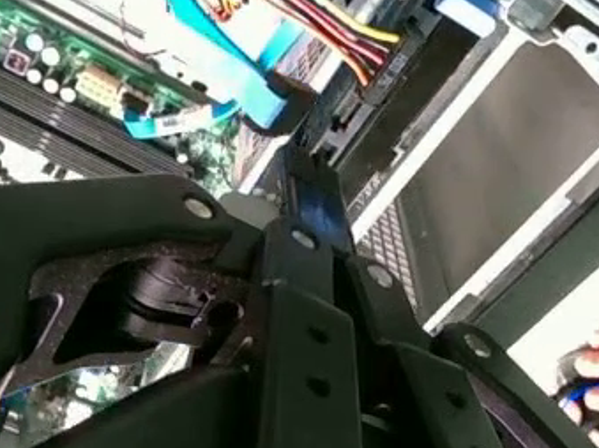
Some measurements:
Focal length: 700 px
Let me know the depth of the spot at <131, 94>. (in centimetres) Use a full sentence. Measured from the camera, the spot at <131, 94> is 34.8 cm away.
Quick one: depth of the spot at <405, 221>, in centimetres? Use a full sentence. The distance from the camera to the spot at <405, 221> is 34.2 cm.
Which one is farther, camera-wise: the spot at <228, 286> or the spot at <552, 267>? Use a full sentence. In terms of distance to the camera, between the spot at <228, 286> and the spot at <552, 267> the larger belongs to the spot at <552, 267>.
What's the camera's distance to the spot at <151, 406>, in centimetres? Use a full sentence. From where the picture was taken, the spot at <151, 406> is about 7.8 cm away.
